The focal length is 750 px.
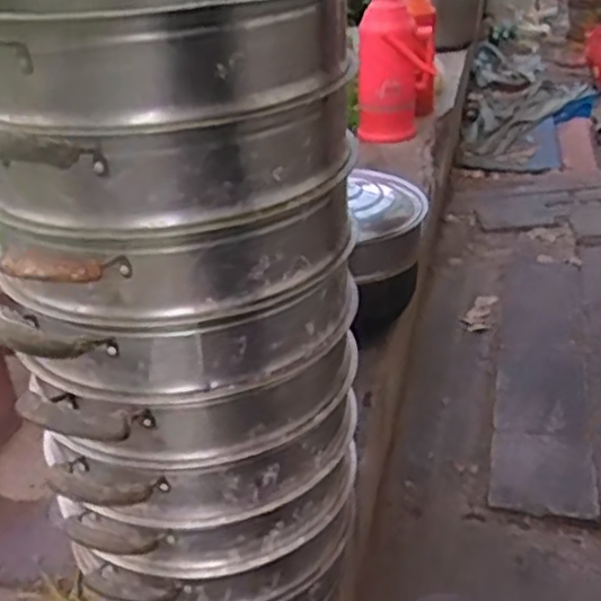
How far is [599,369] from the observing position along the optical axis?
1599 mm

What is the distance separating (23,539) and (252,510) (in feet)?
1.86

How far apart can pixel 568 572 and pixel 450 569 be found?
18.2 cm

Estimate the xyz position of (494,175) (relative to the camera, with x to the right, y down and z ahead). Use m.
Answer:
(0.700, -0.451, 2.751)

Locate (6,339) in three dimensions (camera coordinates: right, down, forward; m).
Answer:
(-0.203, 0.027, 0.510)

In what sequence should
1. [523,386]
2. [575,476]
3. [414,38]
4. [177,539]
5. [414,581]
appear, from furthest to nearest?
[414,38], [523,386], [575,476], [414,581], [177,539]

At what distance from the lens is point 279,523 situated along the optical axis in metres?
0.68

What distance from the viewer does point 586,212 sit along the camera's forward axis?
232.5cm

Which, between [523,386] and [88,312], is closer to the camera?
[88,312]

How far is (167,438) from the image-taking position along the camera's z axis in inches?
23.85

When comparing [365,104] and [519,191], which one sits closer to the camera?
[365,104]

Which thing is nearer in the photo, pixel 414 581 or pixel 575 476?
pixel 414 581

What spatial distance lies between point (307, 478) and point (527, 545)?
689 mm

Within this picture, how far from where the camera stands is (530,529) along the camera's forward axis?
4.032ft

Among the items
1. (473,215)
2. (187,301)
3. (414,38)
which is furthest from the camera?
(473,215)

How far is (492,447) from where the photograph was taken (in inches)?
56.52

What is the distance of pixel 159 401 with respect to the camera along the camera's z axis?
0.57 metres

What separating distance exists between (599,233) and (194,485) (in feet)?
6.12

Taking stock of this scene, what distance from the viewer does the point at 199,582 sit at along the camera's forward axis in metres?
0.68

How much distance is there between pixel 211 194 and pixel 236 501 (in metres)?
0.28

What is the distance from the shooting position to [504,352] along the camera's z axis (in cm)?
170.2

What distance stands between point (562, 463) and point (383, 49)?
1218mm

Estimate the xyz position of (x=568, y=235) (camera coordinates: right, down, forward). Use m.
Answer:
(0.772, -0.187, 2.188)
